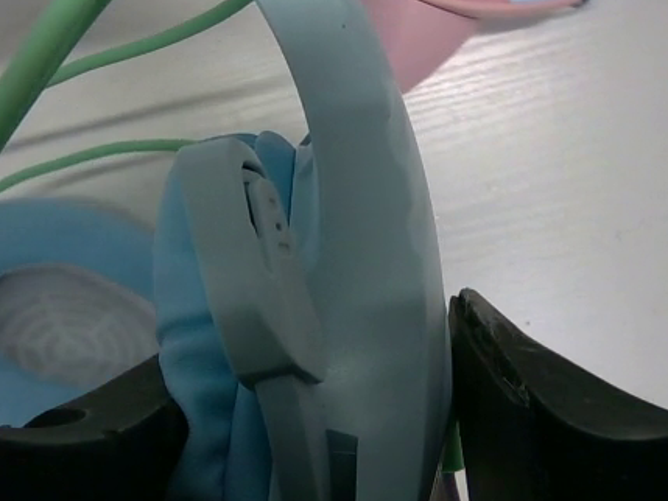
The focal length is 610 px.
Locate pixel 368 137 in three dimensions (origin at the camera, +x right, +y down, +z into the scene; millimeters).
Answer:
(5, -17, 89)

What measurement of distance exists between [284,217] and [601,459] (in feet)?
0.176

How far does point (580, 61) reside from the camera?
0.754 ft

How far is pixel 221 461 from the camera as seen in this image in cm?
8.3

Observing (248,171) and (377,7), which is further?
(377,7)

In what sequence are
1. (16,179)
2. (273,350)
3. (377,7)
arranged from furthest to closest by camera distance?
1. (16,179)
2. (377,7)
3. (273,350)

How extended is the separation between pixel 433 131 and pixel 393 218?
0.501 feet

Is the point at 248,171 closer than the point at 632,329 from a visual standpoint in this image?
Yes

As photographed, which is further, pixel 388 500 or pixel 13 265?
pixel 13 265

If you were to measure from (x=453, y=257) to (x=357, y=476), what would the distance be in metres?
0.163

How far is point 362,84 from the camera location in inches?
3.46

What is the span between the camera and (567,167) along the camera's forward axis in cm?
23.8

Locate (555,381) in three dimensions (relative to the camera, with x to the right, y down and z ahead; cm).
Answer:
(3.2, 1.9, 8.7)

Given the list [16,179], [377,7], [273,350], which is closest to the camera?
[273,350]

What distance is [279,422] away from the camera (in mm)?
82

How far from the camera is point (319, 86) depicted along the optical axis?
8.8 cm

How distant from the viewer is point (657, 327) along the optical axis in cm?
25.1

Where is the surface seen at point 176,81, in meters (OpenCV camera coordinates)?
(-0.059, -0.064, 0.230)

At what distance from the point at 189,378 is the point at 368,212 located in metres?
0.034

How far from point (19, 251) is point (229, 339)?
0.170 metres

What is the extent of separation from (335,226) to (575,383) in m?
0.041

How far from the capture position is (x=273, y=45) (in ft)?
0.747

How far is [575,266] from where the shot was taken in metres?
0.246
